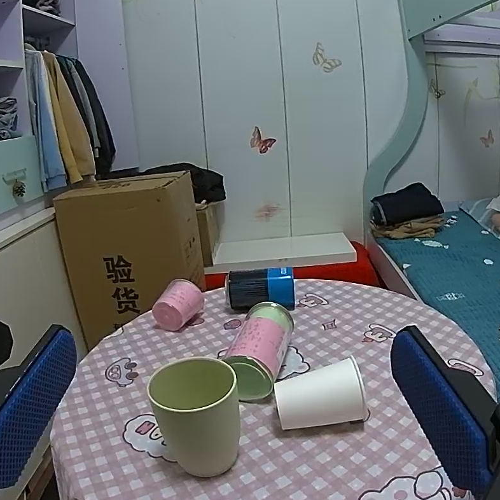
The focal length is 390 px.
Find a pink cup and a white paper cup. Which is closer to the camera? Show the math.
Pink cup: at (179, 303), depth ≈ 60.4 cm
White paper cup: at (327, 395), depth ≈ 35.2 cm
Compare the depths: 35.2 < 60.4
Answer: white paper cup
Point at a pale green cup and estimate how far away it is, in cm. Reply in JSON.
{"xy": [193, 395], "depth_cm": 35.3}
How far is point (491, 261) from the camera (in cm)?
127.5
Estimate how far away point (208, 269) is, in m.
1.687
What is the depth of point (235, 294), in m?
0.631
